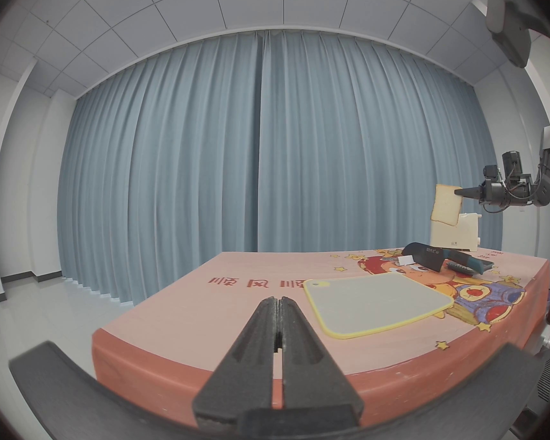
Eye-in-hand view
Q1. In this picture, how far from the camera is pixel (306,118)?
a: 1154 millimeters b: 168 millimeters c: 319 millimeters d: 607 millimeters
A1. a

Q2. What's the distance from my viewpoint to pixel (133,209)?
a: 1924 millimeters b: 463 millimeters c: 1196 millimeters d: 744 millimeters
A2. c

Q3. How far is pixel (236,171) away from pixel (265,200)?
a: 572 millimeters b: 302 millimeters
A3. b

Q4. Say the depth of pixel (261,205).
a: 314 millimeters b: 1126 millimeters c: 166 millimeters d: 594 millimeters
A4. b

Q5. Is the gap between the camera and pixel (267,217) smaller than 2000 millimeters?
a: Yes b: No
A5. a

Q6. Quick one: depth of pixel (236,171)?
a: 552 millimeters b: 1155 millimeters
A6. b

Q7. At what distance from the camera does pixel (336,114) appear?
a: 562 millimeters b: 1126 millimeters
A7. b

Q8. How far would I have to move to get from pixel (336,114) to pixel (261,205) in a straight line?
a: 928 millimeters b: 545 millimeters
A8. a

